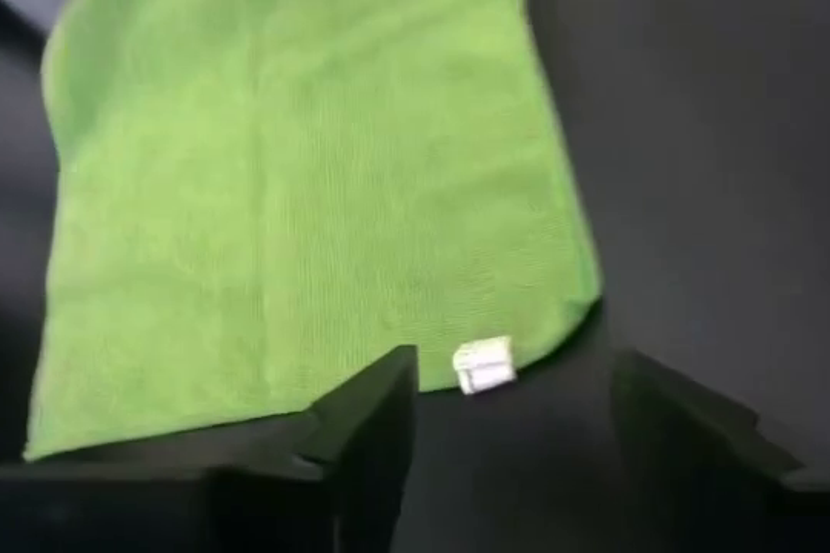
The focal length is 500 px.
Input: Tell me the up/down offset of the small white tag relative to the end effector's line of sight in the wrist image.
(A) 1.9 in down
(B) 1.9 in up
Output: A
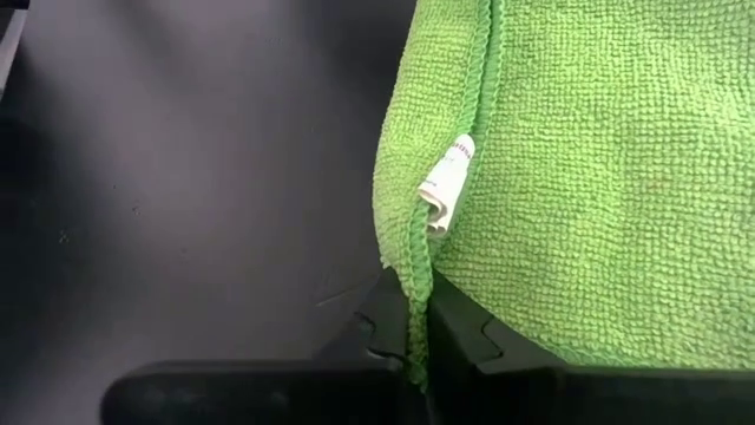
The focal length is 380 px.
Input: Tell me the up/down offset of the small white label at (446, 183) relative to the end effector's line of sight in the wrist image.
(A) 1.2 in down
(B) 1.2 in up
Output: B
